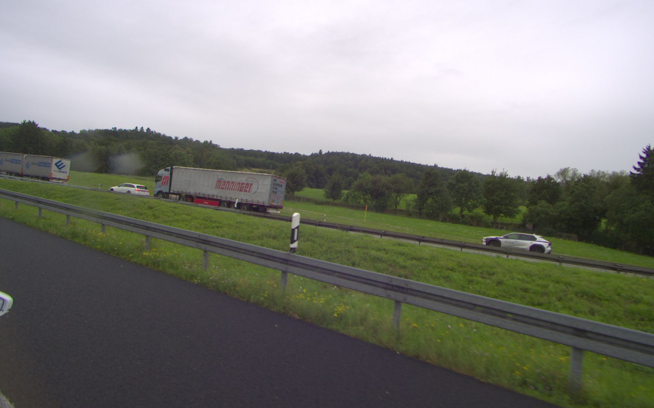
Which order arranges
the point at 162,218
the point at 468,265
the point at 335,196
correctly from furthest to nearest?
the point at 335,196 > the point at 162,218 > the point at 468,265

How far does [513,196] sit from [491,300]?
71434 mm

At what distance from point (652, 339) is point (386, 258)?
5.42 metres

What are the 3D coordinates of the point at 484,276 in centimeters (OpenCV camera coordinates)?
(384, 151, 828)

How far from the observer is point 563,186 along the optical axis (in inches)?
2775

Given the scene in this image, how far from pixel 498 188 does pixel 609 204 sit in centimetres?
1935

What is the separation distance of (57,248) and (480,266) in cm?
1012

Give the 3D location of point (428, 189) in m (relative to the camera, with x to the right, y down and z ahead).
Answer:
(19.46, -4.48, 65.22)

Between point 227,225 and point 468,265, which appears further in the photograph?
point 227,225

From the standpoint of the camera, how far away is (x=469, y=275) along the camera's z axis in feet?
27.7

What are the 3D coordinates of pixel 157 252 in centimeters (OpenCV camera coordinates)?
(-366, 81, 719)

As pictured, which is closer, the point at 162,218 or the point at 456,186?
the point at 162,218

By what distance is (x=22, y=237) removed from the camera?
7.96 m

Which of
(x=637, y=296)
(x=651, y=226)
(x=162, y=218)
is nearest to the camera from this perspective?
(x=637, y=296)

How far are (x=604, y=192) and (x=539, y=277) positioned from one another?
69.9 metres

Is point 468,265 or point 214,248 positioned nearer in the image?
point 214,248

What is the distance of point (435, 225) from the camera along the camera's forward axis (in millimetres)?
51642

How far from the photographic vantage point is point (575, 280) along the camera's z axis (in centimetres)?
800

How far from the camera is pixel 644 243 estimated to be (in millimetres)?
51743

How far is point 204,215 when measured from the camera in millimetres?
14453

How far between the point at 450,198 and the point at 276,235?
57.9 m

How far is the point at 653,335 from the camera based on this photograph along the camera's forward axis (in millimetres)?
5813

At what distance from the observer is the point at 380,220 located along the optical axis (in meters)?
52.0
